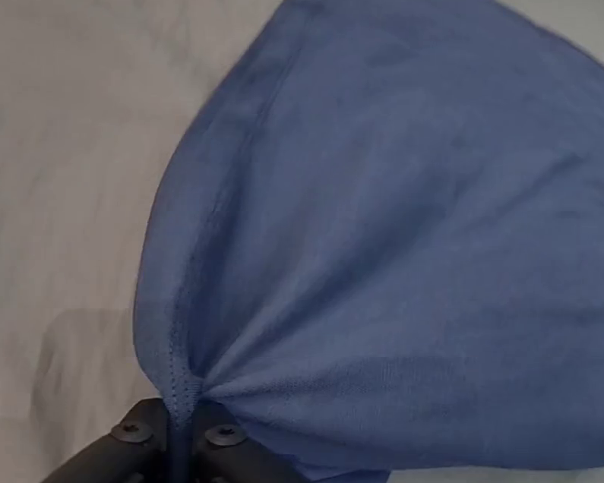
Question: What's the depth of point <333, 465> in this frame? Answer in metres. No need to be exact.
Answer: The depth is 0.15 metres.

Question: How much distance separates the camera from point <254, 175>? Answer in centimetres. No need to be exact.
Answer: Point <254, 175> sits about 19 centimetres away.

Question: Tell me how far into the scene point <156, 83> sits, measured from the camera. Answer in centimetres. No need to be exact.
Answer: The depth is 20 centimetres.

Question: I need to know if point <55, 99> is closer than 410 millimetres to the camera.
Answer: Yes

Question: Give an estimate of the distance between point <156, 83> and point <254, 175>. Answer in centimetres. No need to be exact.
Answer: 7 centimetres or so.

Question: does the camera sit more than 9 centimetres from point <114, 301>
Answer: Yes

